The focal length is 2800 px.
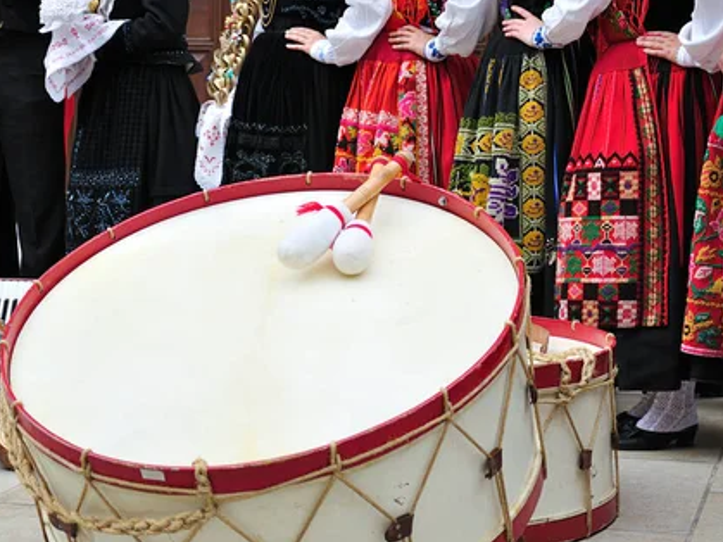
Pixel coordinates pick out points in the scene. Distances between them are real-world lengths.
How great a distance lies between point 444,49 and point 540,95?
714 mm

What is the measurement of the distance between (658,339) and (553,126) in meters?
0.80

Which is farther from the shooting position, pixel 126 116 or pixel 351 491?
pixel 126 116

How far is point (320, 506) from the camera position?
4021 millimetres

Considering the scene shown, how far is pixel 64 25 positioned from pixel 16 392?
4.66 metres

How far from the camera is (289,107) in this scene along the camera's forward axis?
909 centimetres

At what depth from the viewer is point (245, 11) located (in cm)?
929

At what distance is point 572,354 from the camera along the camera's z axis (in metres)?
5.65

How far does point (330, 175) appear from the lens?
5.21 metres

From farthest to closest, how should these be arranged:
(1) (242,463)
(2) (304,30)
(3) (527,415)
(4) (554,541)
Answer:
(2) (304,30) > (4) (554,541) > (3) (527,415) > (1) (242,463)

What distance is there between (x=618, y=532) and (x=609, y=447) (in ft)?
0.59

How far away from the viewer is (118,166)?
368 inches

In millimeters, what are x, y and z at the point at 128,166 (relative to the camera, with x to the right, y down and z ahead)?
(-777, -348, 9328)

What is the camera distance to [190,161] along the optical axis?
944 cm

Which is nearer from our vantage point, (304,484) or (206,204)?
(304,484)

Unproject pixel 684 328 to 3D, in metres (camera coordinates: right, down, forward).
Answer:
(0.83, 0.15, 7.15)

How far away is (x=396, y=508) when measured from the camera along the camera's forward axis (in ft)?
13.5

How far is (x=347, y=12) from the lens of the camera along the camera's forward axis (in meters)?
8.72

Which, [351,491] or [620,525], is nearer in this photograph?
[351,491]

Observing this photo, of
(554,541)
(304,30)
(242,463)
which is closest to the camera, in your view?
(242,463)

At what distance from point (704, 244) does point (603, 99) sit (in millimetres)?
630

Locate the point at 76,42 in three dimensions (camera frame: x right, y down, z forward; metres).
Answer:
(-0.92, -0.74, 9.05)

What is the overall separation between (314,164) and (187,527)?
5.13m
